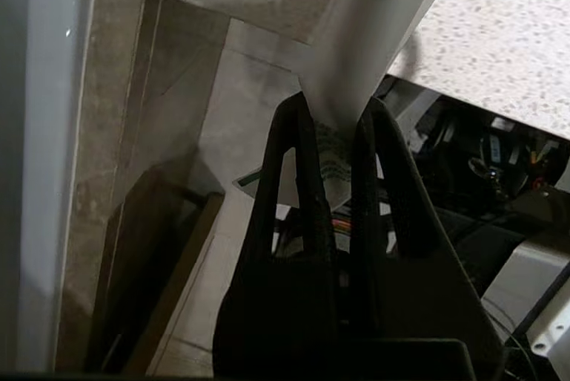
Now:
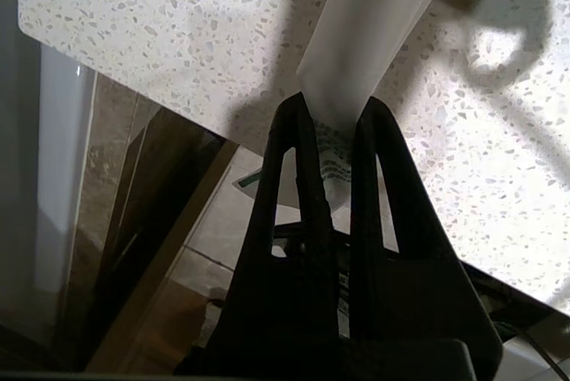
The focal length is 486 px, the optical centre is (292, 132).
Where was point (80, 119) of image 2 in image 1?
[65, 156]
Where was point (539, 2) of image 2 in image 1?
out of view
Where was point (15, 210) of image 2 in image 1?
out of view
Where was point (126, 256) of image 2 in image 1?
[115, 336]
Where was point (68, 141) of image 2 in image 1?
[53, 183]
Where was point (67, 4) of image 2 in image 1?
out of view
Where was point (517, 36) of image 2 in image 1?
out of view
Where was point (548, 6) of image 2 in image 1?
out of view
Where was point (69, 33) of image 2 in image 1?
out of view
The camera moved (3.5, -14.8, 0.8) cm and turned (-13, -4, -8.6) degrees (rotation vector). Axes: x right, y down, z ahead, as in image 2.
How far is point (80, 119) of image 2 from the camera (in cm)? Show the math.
In image 1: (65, 156)
Lens distortion: small
Without the rotation = (65, 156) rotated by (13, 4, 8.6) degrees = (108, 14)
Parallax in y = 14 - 119 = -105 px
Pixels from centre = 14 - 132 = -118 px
Depth = (focal length × move down - pixels from centre × move ahead) / parallax = (486 × (-14.8) - (-118) × 0.8) / (-105) = (-7192.8 - (-94.4)) / (-105) = -7098.4 / (-105) = 67.6 cm
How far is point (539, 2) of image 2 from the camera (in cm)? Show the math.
In image 1: out of view, so can't triangulate
Depth by eye ≈ 18.4 cm
